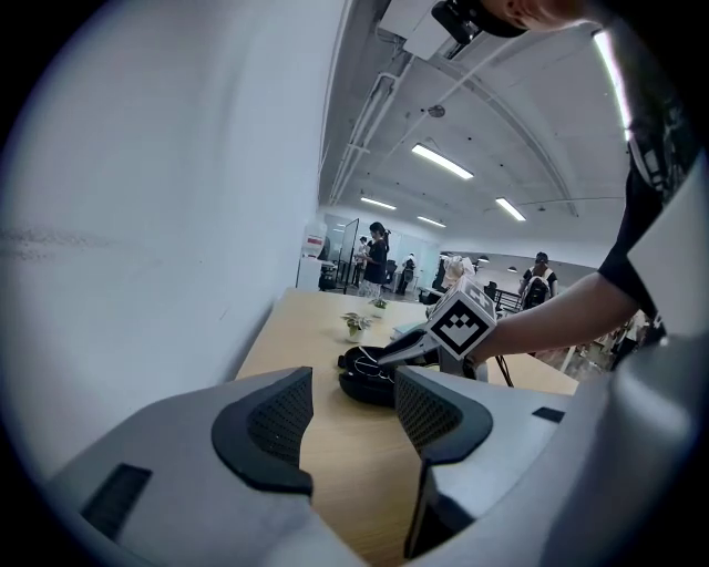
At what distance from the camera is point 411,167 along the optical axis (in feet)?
12.344

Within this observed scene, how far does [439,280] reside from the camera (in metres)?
2.520

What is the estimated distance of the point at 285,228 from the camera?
902 mm

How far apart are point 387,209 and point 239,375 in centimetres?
577.3

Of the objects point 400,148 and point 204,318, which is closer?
point 204,318

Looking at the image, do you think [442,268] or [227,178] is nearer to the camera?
[227,178]

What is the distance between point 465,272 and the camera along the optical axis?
2.096m

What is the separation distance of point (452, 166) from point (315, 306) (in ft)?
10.470

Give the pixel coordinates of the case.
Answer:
(363,380)

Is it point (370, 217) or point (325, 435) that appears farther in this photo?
point (370, 217)

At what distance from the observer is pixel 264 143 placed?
33.7 cm

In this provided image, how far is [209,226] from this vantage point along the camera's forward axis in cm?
22.7

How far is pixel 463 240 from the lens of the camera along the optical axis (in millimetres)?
4949

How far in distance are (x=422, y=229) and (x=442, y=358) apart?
588.2 centimetres

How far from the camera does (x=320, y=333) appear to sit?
459 millimetres

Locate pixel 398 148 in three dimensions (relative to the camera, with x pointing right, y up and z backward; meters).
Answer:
(0.989, 3.114, -3.156)

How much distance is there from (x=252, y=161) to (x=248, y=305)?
410mm

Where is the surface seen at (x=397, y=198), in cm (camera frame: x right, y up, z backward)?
(144.5, 295.1, -529.2)
